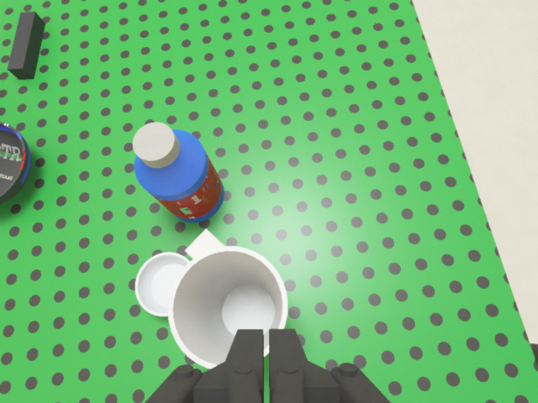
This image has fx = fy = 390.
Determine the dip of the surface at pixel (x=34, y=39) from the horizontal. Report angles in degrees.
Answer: Approximately 89°
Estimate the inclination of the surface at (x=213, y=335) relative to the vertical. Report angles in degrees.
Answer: Approximately 6°
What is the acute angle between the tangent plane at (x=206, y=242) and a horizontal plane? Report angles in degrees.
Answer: Approximately 0°
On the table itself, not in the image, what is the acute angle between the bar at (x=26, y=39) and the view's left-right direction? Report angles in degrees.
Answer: Approximately 89°
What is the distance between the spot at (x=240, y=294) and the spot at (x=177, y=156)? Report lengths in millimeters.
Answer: Approximately 138 millimeters
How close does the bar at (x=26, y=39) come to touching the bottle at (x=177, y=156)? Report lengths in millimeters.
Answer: Approximately 214 millimeters
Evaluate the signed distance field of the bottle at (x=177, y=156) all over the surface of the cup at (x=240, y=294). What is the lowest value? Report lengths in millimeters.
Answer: Approximately 61 millimeters
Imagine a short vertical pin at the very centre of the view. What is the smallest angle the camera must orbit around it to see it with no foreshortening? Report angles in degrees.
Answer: Approximately 72°
